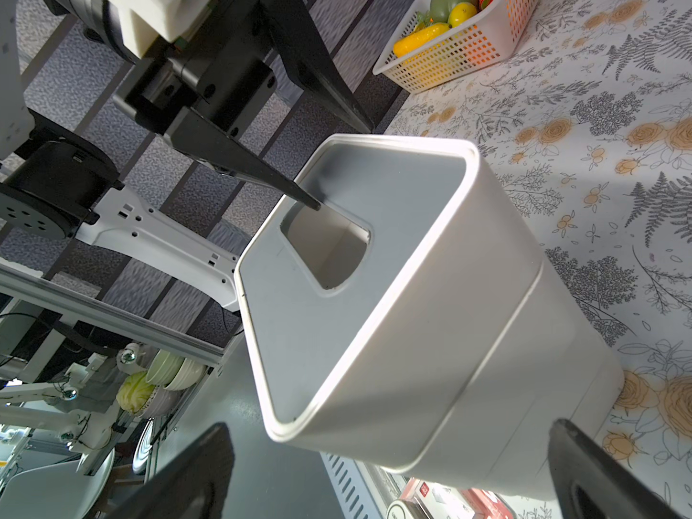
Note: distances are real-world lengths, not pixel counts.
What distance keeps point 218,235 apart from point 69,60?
0.39 meters

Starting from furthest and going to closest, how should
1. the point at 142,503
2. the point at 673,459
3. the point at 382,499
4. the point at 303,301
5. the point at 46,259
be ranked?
the point at 46,259 > the point at 382,499 > the point at 673,459 > the point at 303,301 > the point at 142,503

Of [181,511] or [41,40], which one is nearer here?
[181,511]

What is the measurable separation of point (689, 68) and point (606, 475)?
0.43m

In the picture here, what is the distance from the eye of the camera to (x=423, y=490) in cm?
28.3

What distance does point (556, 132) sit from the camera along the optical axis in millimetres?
377

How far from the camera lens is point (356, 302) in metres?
0.13

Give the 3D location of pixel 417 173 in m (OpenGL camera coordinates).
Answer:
(0.033, 0.036, -0.141)

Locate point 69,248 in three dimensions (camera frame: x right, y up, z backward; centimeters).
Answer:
(-55.4, 2.1, -73.2)

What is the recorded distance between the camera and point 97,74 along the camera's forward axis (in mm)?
665

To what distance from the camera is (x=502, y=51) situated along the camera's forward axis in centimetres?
52.8

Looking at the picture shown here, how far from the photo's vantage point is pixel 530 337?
0.14m

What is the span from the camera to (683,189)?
0.804 ft

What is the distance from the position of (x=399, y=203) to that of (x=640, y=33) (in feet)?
1.52

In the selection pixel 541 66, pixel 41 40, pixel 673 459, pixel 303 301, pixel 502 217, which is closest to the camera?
pixel 502 217

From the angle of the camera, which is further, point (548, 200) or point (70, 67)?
point (70, 67)

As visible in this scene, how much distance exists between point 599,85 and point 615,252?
226 mm

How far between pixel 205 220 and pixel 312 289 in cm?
72.6

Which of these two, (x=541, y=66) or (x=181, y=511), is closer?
(x=181, y=511)

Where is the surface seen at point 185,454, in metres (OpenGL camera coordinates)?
(-0.039, -0.045, -0.086)

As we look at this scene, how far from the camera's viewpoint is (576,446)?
7.8 centimetres

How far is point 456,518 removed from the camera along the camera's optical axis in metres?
0.25

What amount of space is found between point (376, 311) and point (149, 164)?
30.73 inches
